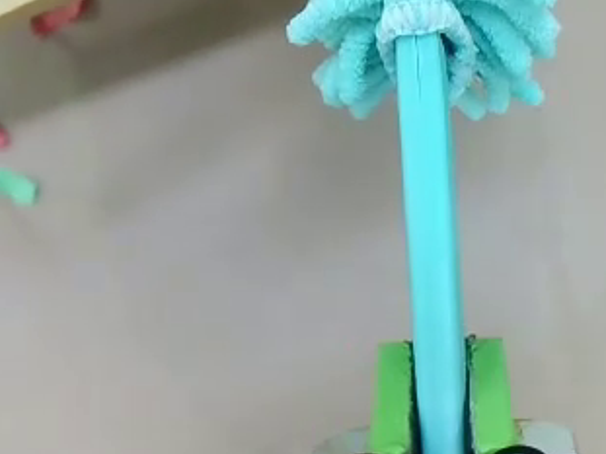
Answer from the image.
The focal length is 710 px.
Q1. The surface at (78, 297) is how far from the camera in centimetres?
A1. 45.5 cm.

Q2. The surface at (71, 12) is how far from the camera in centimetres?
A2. 47.7 cm.

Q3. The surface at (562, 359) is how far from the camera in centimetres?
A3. 42.4 cm.

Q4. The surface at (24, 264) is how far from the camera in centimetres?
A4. 46.1 cm.

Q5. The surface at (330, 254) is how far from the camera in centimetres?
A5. 44.4 cm.

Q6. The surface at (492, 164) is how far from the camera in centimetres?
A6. 44.0 cm.

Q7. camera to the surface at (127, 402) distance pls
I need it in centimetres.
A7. 44.5 cm.

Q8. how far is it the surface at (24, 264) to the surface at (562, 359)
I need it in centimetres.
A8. 36.0 cm.

